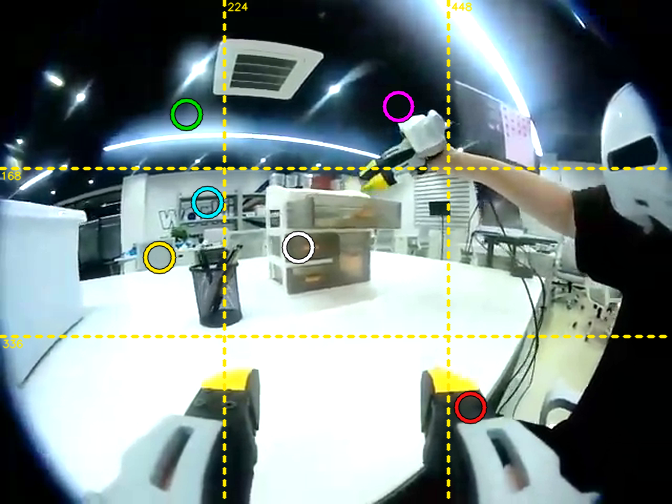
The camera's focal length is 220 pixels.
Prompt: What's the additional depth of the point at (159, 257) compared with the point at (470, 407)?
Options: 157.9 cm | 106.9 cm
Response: 157.9 cm

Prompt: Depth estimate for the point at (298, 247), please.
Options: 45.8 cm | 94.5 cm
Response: 45.8 cm

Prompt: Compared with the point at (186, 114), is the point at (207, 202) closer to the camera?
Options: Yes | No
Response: No

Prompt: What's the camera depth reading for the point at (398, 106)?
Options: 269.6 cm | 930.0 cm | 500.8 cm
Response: 269.6 cm

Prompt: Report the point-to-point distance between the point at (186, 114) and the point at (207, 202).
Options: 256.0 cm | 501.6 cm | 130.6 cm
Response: 256.0 cm

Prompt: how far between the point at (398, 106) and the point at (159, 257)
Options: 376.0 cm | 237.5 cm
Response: 376.0 cm

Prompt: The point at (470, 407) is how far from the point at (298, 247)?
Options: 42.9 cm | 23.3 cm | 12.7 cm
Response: 42.9 cm

